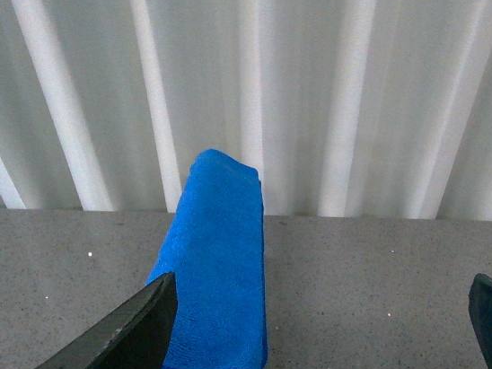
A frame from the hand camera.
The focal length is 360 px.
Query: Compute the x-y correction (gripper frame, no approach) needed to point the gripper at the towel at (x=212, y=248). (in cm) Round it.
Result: 8 centimetres to the left and 13 centimetres down
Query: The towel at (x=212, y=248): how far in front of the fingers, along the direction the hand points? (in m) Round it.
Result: 0.20 metres
